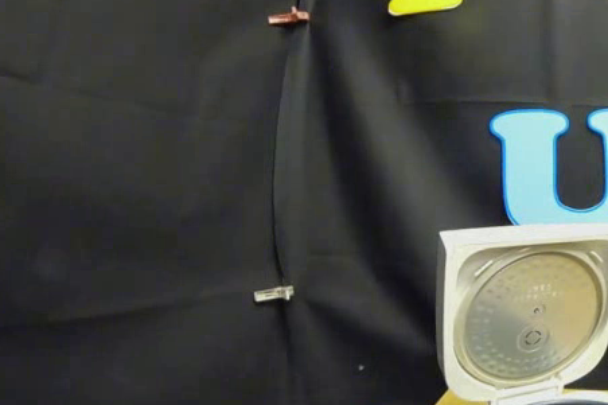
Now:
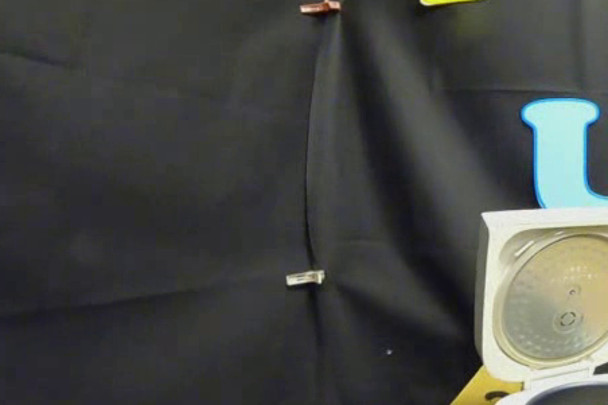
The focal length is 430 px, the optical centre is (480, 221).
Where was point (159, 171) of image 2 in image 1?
[125, 186]
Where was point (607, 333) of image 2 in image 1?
[575, 350]
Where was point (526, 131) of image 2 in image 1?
[495, 143]
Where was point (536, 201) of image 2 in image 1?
[504, 214]
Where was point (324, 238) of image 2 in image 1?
[293, 253]
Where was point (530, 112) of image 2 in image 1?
[499, 123]
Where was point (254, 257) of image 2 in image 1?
[223, 272]
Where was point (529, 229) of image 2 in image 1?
[489, 248]
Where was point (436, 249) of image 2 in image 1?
[405, 264]
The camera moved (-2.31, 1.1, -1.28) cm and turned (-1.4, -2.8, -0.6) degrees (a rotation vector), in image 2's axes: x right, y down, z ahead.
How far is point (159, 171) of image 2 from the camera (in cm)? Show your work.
Same point in image 1: (125, 186)
Lens distortion: too large to triangulate
Depth ≈ 59.0 cm
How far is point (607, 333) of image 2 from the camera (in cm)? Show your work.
Same point in image 1: (575, 350)
Lens distortion: too large to triangulate
Depth ≈ 55.8 cm
